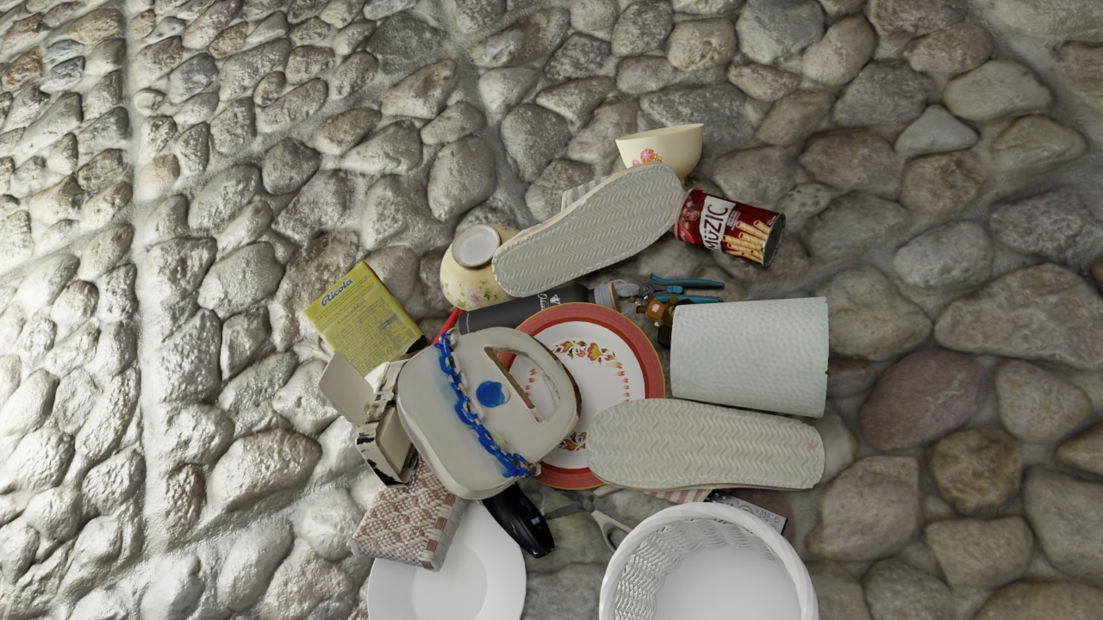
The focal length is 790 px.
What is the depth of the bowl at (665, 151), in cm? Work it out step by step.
Opposite edges: (615, 144), (703, 131)
Real size ~ 12.0 cm
Size in pixels = sqrt((703 - 615)**2 + (144 - 131)**2) = 89 px
Depth = focal length * real size / size in pixels = 790 * 12.0 / 89 = 106.5 cm
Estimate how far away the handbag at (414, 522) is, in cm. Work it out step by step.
Opposite edges: (421, 460), (365, 557)
Real size ~ 13.8 cm
Size in pixels = sqrt((421 - 365)**2 + (557 - 460)**2) = 112 px
Depth = focal length * real size / size in pixels = 790 * 13.8 / 112 = 97.3 cm
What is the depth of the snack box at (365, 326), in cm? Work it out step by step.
Opposite edges: (337, 281), (400, 359)
Real size ~ 14.3 cm
Size in pixels = sqrt((400 - 337)**2 + (359 - 281)**2) = 100 px
Depth = focal length * real size / size in pixels = 790 * 14.3 / 100 = 113.0 cm
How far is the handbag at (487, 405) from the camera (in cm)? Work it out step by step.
Opposite edges: (417, 450), (558, 358)
Real size ~ 19.7 cm
Size in pixels = sqrt((558 - 417)**2 + (450 - 358)**2) = 168 px
Depth = focal length * real size / size in pixels = 790 * 19.7 / 168 = 92.6 cm
